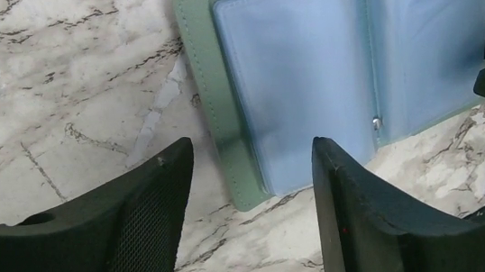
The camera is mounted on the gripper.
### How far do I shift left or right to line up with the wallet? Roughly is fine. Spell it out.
three centimetres to the right

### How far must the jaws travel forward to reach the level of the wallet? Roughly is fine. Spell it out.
four centimetres

